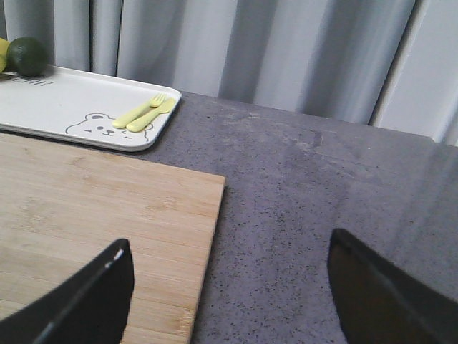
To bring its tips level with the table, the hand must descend 161 mm.
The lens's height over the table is 244 mm.
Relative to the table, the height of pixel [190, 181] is 17 mm.
